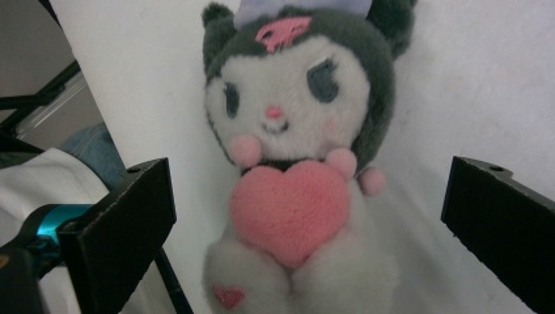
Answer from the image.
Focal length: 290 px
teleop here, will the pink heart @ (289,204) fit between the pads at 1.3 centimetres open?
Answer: nope
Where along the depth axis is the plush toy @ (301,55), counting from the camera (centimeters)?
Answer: Somewhere near 7.9 centimetres.
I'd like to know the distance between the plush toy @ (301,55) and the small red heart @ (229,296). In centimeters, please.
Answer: Around 6.7 centimetres.
